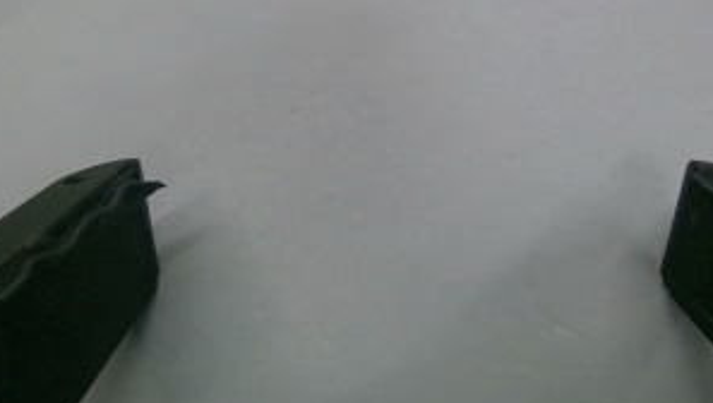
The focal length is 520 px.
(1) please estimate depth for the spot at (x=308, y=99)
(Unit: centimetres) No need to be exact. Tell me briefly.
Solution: Around 11 centimeters.
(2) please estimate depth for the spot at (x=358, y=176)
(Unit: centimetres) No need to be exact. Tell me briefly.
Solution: Around 10 centimeters.
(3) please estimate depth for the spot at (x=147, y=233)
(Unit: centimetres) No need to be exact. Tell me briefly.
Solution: Around 8 centimeters.
